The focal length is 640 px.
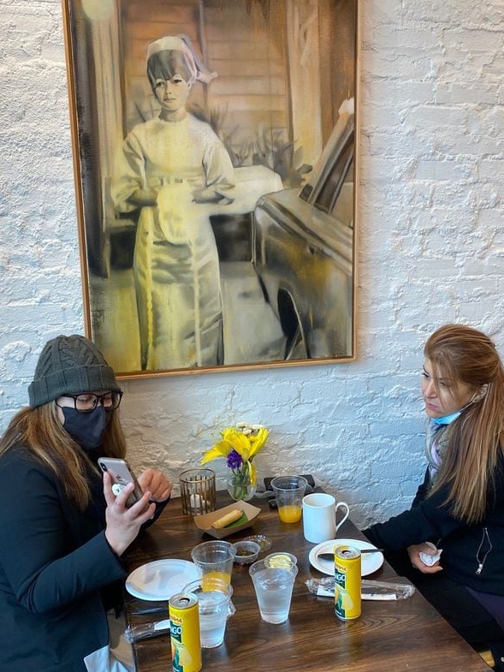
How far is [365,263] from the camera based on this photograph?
2.04 metres

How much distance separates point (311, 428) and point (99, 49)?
1.27 metres

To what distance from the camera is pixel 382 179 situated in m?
2.02

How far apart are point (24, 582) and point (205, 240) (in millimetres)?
1020

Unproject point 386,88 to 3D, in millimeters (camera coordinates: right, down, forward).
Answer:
(412, -757, 1981)

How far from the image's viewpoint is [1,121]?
172 cm

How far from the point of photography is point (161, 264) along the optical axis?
6.07 ft

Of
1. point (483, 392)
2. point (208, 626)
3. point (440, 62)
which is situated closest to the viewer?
point (208, 626)

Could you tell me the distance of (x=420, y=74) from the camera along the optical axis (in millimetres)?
2006

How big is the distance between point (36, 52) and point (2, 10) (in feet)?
0.41

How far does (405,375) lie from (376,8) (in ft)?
3.72

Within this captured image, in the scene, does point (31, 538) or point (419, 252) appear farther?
point (419, 252)

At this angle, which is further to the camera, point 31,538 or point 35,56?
point 35,56

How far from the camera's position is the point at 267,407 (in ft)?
6.67

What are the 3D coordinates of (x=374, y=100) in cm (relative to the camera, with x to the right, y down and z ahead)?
(37, -72, 197)

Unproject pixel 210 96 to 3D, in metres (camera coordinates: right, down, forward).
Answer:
(-0.12, -0.67, 1.83)

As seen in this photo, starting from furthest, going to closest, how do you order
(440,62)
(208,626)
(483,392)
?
(440,62), (483,392), (208,626)

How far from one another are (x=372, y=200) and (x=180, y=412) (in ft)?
2.93

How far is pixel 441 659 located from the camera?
1.12m

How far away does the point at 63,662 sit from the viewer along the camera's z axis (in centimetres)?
137

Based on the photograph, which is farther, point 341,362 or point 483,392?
point 341,362

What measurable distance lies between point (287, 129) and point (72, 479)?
3.77ft

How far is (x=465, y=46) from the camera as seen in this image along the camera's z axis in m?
2.03
